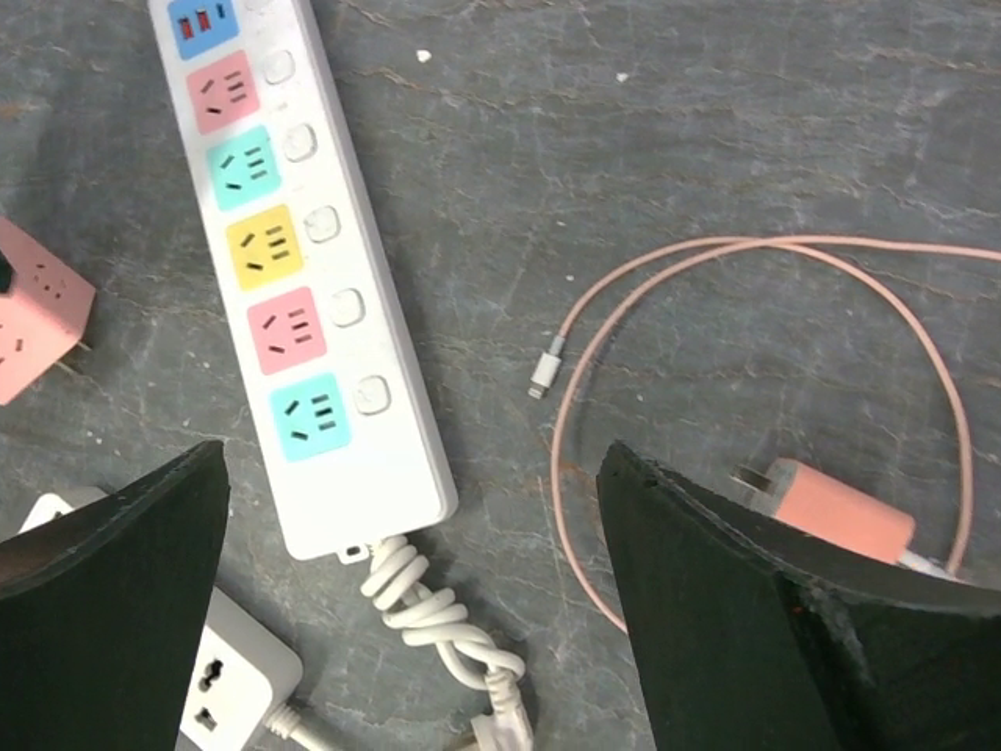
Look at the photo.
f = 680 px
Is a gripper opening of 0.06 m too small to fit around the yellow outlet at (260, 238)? No.
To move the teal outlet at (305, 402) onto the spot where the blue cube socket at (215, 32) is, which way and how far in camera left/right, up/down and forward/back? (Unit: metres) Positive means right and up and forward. -0.050, 0.184, 0.027
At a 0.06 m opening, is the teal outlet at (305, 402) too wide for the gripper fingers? No.
